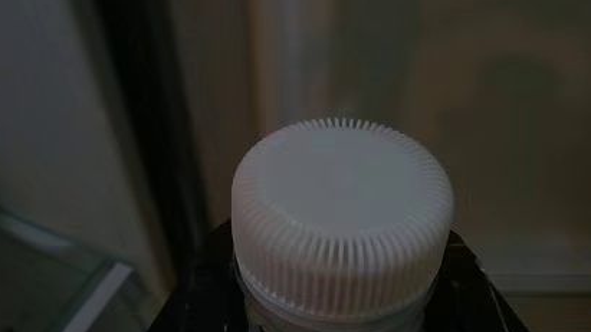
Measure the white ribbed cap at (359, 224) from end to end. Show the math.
True span ≈ 2.7 cm
Opposite edges: (232, 224), (449, 224)
Span in the image = 449 - 232 = 217 px
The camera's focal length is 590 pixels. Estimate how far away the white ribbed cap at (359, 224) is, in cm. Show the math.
Depth = focal length × true span / span in the image = 590 × 2.7 / 217 = 7.3 cm
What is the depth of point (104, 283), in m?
0.403
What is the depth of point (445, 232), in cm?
7.2
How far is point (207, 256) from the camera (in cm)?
8.0
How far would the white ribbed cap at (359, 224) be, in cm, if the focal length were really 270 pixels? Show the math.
Depth = focal length × true span / span in the image = 270 × 2.7 / 217 = 3.4 cm
